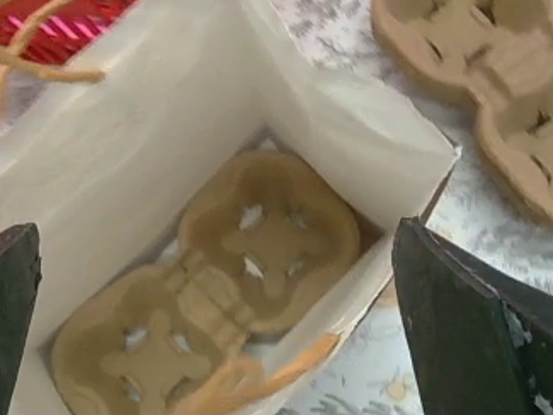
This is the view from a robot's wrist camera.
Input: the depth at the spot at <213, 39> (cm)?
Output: 29.3
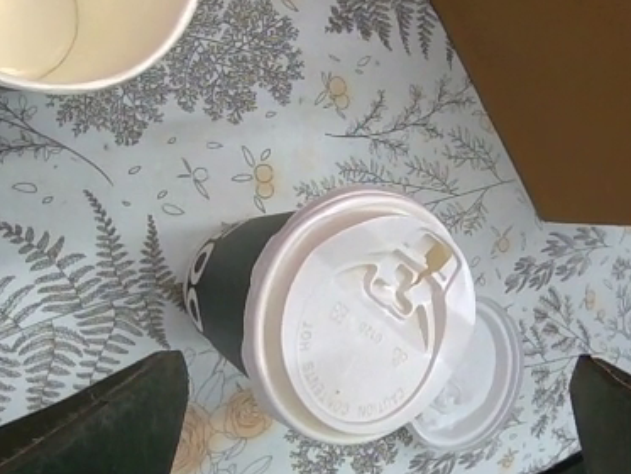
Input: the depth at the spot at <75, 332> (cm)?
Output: 29.0
